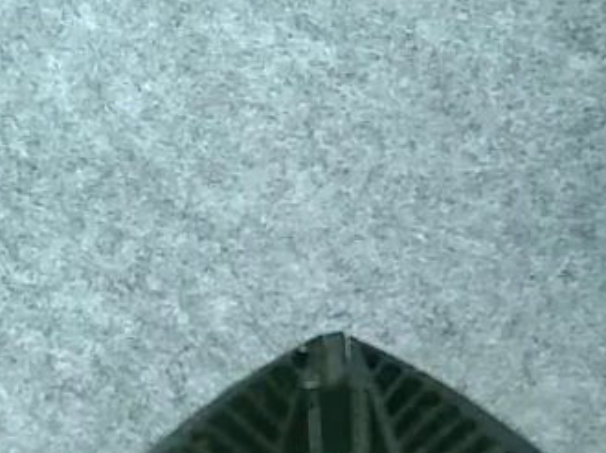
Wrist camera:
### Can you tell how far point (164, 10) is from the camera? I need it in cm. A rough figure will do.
I'd say 23 cm.

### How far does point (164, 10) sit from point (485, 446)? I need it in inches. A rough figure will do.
It's about 6 in.

